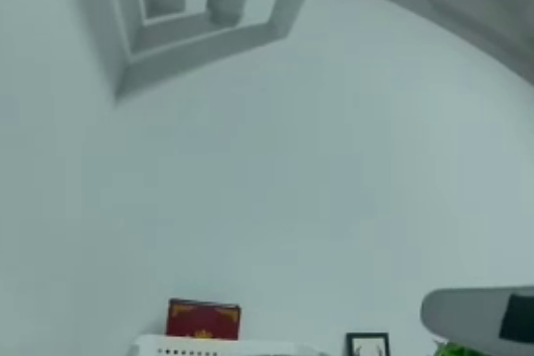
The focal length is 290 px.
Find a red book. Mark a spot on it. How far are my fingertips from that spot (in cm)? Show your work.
Where the fingertips would meet: at (289, 351), depth: about 11.0 cm
Red book: at (196, 320), depth: about 64.5 cm
Forward = object depth - fingertip depth = 64.5 - 11.0 = 53.5 cm
Right of the fingertips: about -17.7 cm
Down from the fingertips: about 18.6 cm
Total distance = sqrt(forward^2 + right^2 + down^2) = sqrt(53.5^2 + (-17.7)^2 + 18.6^2) = 59.3 cm
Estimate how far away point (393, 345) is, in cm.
90.6
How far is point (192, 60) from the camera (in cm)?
87.8
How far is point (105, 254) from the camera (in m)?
0.711
